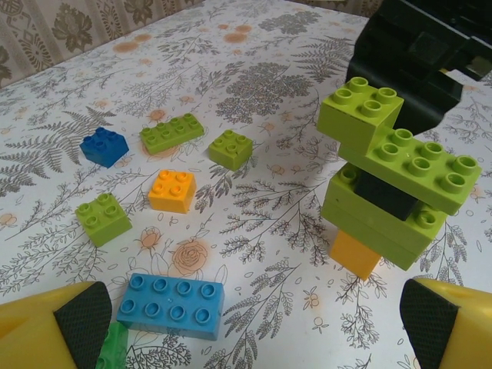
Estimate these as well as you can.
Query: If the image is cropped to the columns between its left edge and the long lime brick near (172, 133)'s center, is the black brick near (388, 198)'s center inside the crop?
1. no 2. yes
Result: 1. no
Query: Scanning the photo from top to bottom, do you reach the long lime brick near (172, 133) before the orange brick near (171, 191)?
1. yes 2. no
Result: 1. yes
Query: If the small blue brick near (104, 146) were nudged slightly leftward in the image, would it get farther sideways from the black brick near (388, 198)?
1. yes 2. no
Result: 1. yes
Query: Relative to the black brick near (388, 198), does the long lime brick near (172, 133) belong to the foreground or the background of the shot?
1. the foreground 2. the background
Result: 2. the background
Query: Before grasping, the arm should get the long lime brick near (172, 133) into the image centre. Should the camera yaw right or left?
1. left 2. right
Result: 1. left
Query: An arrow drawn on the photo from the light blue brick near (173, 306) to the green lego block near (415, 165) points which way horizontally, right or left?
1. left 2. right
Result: 2. right
